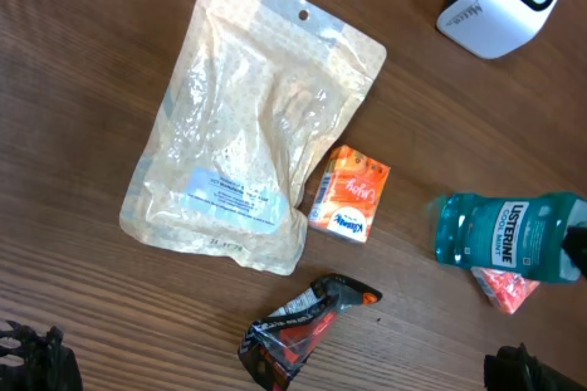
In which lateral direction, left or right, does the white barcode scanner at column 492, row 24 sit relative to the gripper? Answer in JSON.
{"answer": "right"}
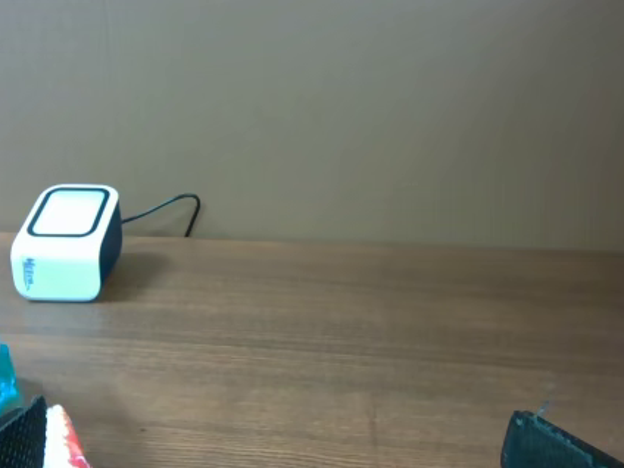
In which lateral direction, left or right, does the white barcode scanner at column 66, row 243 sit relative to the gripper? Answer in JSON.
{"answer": "left"}
